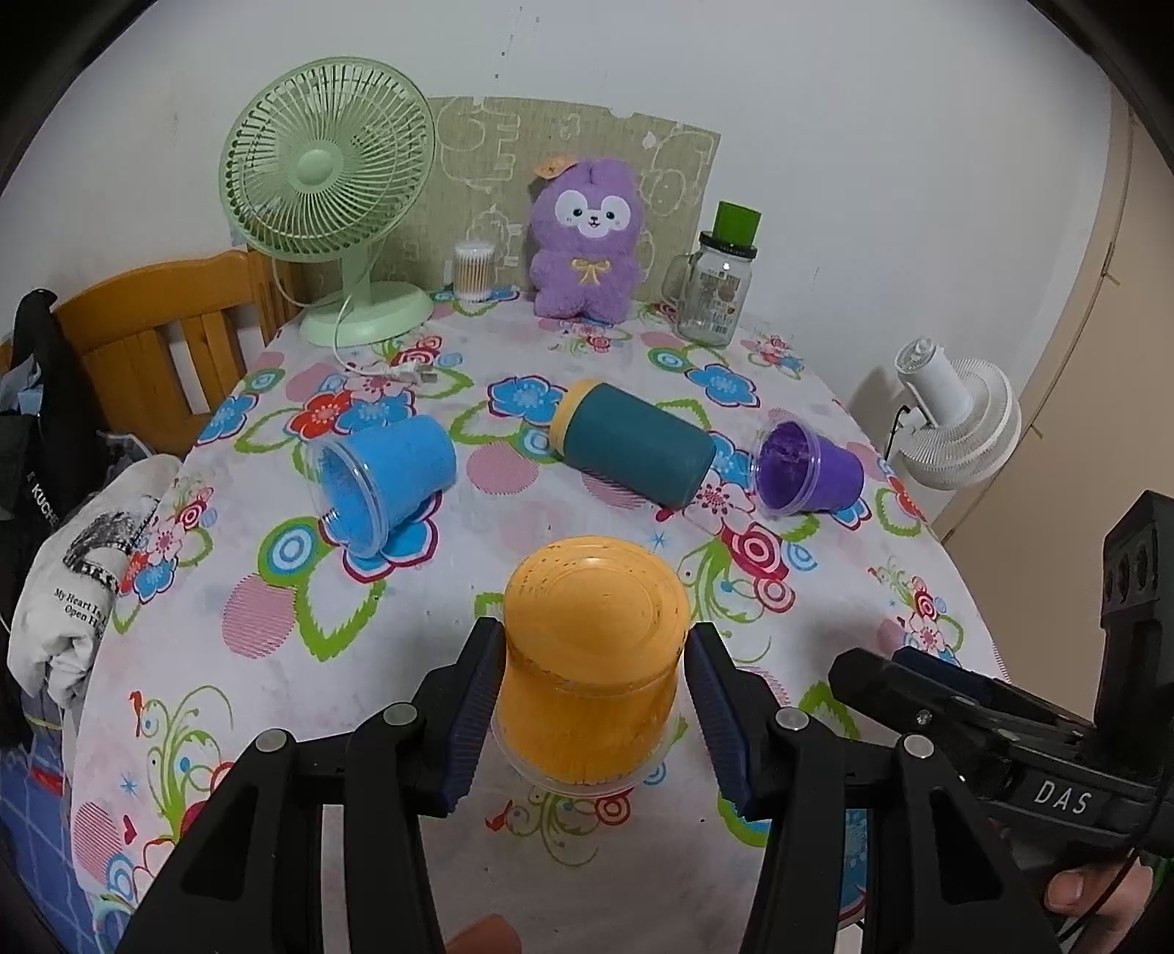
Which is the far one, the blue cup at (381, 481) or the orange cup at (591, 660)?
The blue cup.
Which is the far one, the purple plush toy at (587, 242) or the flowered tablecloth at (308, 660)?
The purple plush toy.
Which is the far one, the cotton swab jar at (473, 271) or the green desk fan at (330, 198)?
The cotton swab jar.
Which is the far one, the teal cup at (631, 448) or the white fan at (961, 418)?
The white fan.
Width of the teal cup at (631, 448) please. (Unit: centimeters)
6.3 centimeters.
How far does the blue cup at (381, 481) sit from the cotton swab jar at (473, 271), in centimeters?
40.9 centimeters.
